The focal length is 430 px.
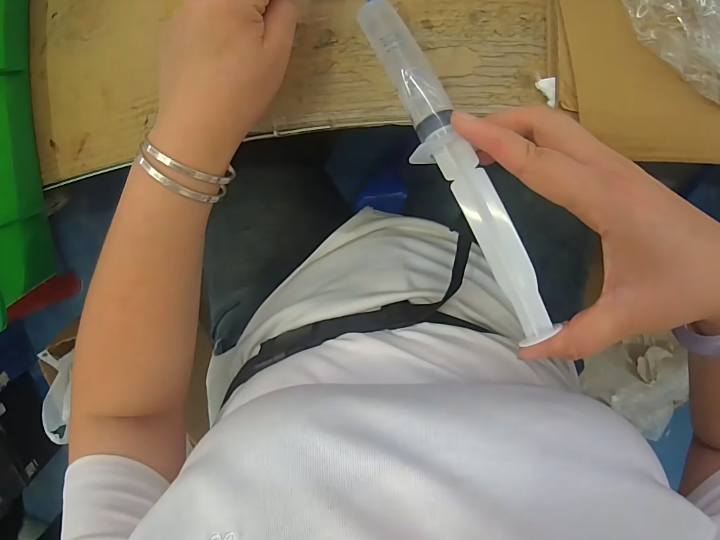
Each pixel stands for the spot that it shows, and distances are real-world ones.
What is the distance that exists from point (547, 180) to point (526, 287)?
47mm

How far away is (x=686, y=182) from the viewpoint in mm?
751

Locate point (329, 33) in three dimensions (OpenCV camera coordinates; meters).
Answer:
(-0.018, -0.142, 0.225)

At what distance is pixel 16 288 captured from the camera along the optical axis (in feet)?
0.851

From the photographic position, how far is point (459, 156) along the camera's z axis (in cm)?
18.0

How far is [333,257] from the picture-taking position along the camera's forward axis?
335 mm

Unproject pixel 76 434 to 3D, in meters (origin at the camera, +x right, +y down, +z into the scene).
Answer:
(-0.181, 0.099, 0.210)

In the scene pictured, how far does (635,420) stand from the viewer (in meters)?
0.697

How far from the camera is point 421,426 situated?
0.165 metres

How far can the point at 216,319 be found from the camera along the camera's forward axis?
1.555 ft

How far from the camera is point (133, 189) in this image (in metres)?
0.194

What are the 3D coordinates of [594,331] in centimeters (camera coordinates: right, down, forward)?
(9.8, 2.4, 15.6)

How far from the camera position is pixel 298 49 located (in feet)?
0.756
